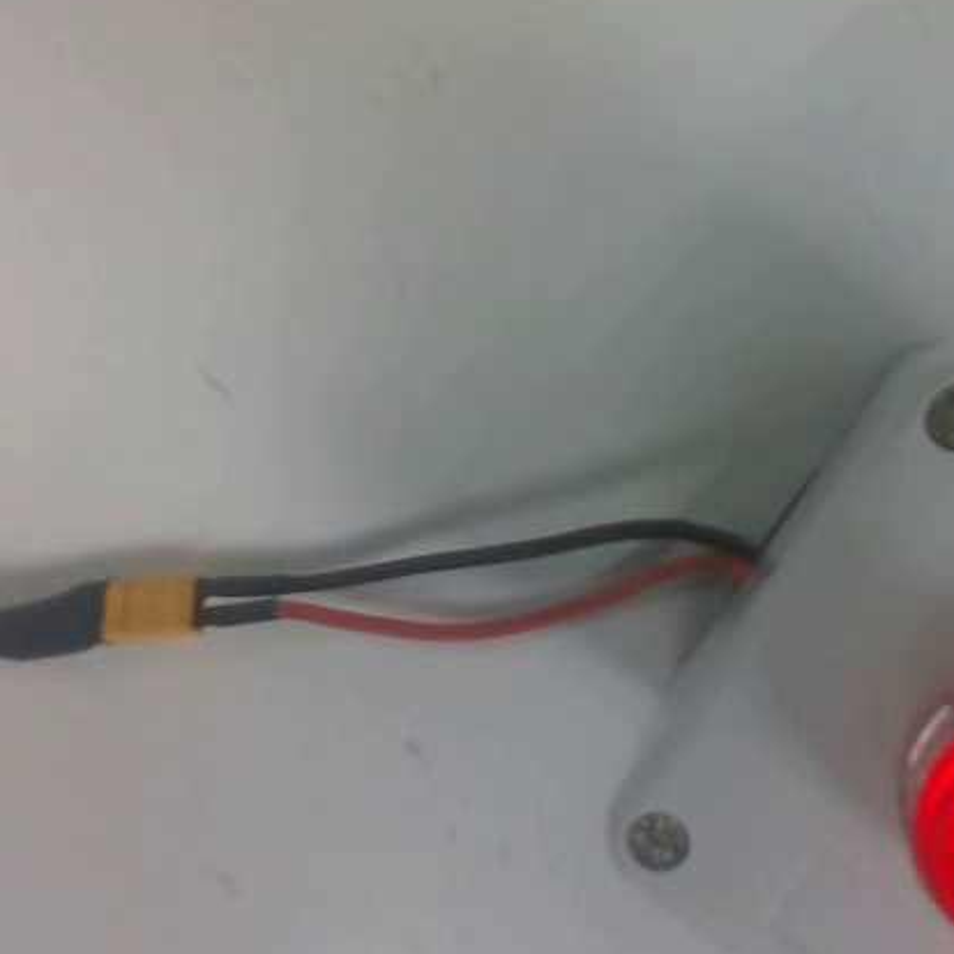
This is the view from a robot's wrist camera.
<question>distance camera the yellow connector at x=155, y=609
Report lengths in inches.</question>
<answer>9.2 inches</answer>
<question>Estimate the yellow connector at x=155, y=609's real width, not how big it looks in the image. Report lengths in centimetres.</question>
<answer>1.0 centimetres</answer>
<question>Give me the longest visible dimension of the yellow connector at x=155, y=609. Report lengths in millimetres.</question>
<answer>15 millimetres</answer>
